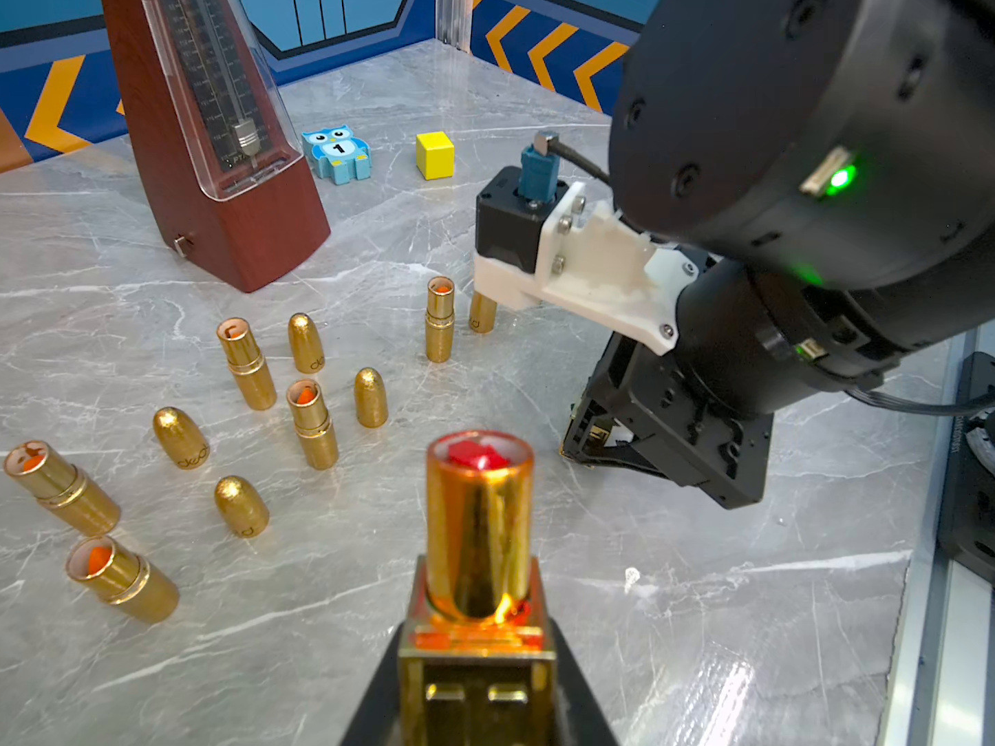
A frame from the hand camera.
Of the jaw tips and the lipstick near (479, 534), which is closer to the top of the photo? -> the lipstick near (479, 534)
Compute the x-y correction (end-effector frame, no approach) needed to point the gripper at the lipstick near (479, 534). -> left by 0.0 in and up by 1.5 in
